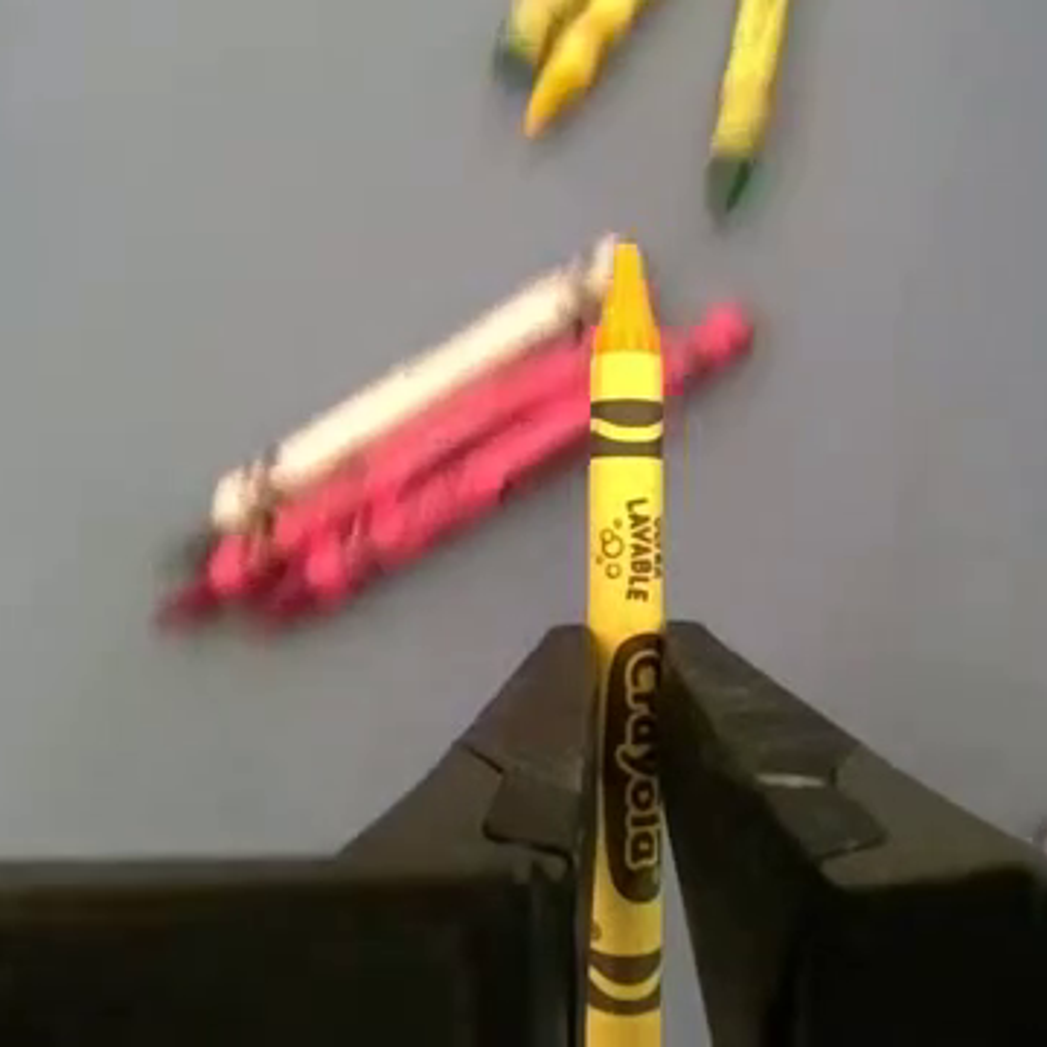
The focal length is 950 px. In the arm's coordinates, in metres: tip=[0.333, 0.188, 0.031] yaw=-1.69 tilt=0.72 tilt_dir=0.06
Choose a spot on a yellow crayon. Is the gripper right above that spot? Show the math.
Yellow crayon: at (620, 498)
Spot straight below the gripper: (642, 720)
Error right in the image: about 0.000 m
Error up in the image: about 0.016 m
Image right, in the arm's axes = (cos(yaw), sin(yaw)) = (cos(-1.69), sin(-1.69)) = (-0.119, -0.993)
Image up, in the arm's axes = (-sin(yaw), cos(yaw)) = (0.993, -0.119)
Move = error right * image right + error up * image up = 0.000 * (-0.119, -0.993) + 0.016 * (0.993, -0.119) = (0.016, -0.002) m
Goal = tip + move = (0.333, 0.188) + (0.016, -0.002) = (0.349, 0.186) m
Distance to move = sqrt(0.016^2 + (-0.002)^2) = 0.016 m
Lined up (within 0.02 m)? 0.016 < 0.02, so yes
